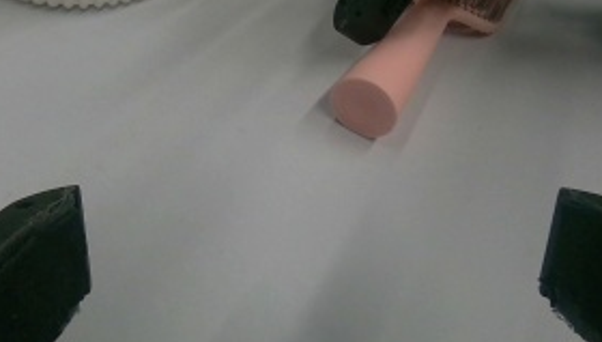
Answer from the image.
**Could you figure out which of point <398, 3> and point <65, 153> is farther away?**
Point <398, 3>

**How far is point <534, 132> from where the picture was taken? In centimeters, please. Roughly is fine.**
24cm

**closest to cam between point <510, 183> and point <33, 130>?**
Point <33, 130>

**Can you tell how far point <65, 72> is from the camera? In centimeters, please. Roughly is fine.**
20cm

